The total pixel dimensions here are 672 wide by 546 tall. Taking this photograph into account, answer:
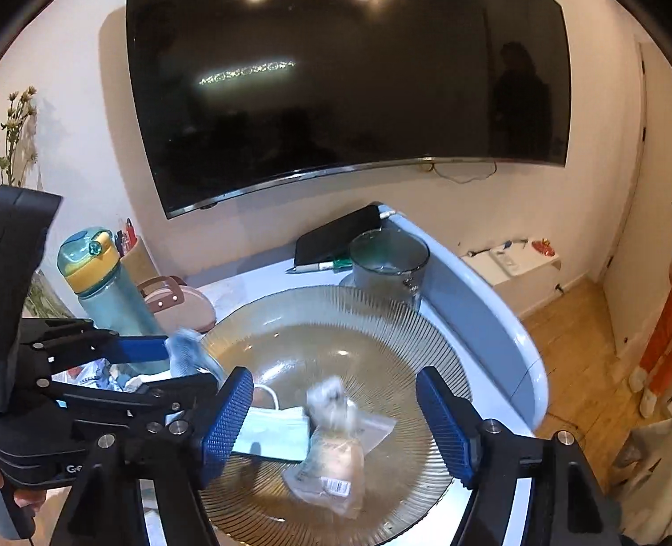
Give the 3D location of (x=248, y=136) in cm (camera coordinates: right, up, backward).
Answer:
(-11.2, 17.8, -30.9)

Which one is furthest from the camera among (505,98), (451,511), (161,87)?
(505,98)

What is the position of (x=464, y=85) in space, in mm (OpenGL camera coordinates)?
(218, 327, -348)

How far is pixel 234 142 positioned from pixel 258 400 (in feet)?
1.028

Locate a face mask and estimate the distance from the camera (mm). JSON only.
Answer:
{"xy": [276, 433], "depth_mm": 223}

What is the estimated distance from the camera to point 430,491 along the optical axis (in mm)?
163

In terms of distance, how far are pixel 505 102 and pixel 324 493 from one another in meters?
0.655

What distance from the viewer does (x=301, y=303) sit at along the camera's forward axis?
0.326 m

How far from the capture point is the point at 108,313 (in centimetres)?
18.6

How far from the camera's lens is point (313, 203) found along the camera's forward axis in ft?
1.612

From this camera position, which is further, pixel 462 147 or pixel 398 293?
pixel 462 147

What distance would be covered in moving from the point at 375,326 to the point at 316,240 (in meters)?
0.214

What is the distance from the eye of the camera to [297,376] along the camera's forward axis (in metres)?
0.290

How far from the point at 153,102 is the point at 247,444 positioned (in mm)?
409

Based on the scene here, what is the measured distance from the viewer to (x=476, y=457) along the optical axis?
0.058 m

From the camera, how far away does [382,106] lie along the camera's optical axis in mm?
341

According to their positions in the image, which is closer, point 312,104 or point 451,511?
point 451,511

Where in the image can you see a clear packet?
[330, 473]

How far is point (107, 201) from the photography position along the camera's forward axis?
343mm
